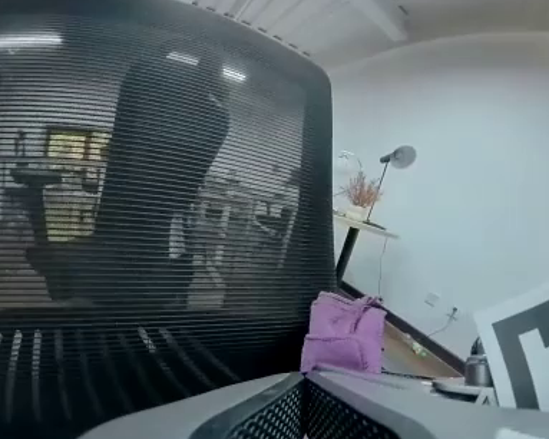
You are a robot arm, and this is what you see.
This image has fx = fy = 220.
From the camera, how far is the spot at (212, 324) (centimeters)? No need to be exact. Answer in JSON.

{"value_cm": 17}

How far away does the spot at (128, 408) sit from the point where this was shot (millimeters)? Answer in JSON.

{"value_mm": 127}

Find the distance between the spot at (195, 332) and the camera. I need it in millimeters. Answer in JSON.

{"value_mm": 160}

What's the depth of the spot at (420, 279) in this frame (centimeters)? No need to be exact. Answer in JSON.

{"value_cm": 142}

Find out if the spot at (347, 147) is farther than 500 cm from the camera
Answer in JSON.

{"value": false}

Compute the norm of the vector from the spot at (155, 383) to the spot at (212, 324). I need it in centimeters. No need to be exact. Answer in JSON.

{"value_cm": 7}

